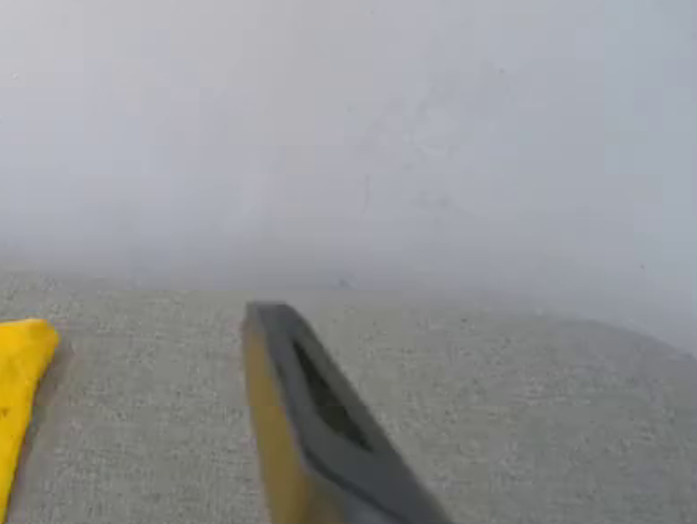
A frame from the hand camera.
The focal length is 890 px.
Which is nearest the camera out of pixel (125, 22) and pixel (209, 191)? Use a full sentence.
Between pixel (125, 22) and pixel (209, 191), the one that comes first in depth is pixel (125, 22).

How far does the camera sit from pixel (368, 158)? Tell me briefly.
The depth of pixel (368, 158) is 50.7 centimetres.

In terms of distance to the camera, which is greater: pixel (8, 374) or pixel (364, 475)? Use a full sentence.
Between pixel (8, 374) and pixel (364, 475), the greater distance from the camera belongs to pixel (8, 374).

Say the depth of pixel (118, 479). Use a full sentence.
Seen from the camera, pixel (118, 479) lies at a depth of 35.1 centimetres.

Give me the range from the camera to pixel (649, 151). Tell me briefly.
The picture puts pixel (649, 151) at a depth of 51.2 centimetres.

